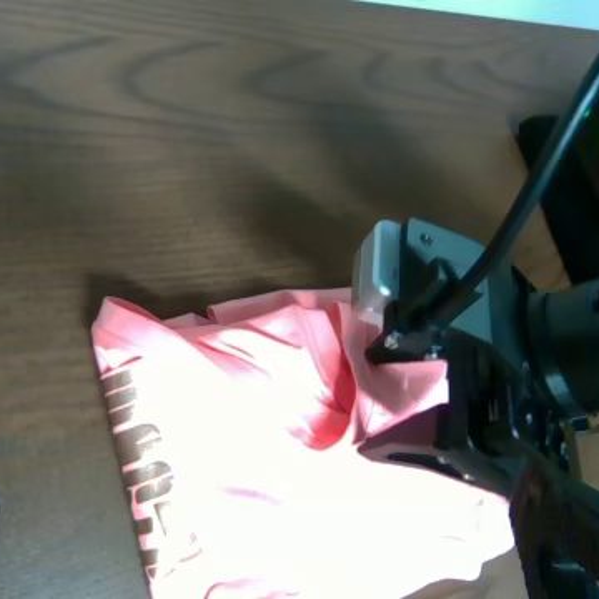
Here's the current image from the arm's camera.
[INFO] the pink cloth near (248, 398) camera depth (millimetres): 322
[INFO] end effector lateral offset to the pink cloth (millimetres; use signs: + is right): 3
